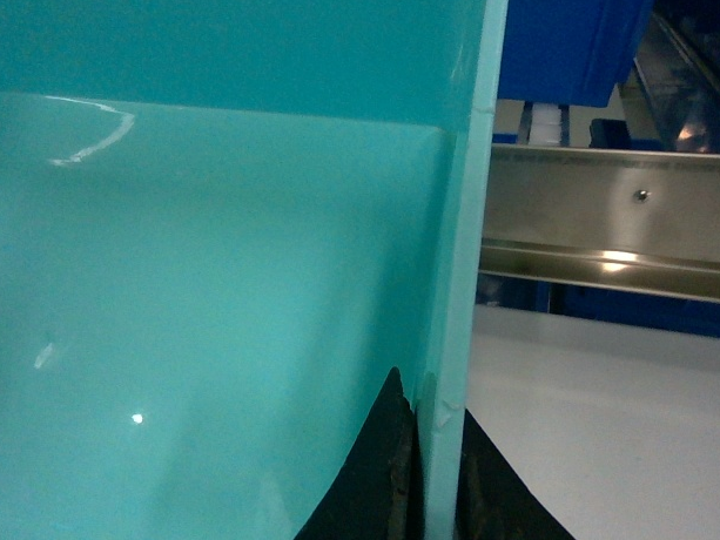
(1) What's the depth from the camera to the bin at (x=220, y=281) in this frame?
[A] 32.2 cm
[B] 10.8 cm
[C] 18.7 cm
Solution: [C] 18.7 cm
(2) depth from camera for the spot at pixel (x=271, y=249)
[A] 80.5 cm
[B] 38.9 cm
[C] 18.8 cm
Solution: [C] 18.8 cm
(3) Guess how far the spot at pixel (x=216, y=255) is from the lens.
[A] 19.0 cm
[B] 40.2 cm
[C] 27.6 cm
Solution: [A] 19.0 cm
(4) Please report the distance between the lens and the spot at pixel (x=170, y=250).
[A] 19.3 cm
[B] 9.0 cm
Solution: [A] 19.3 cm
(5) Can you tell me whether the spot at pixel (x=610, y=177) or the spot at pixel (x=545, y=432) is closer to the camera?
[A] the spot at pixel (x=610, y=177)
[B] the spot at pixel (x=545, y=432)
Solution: [A] the spot at pixel (x=610, y=177)
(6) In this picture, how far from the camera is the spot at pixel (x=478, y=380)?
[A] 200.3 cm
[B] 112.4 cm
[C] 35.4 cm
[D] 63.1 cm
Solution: [C] 35.4 cm
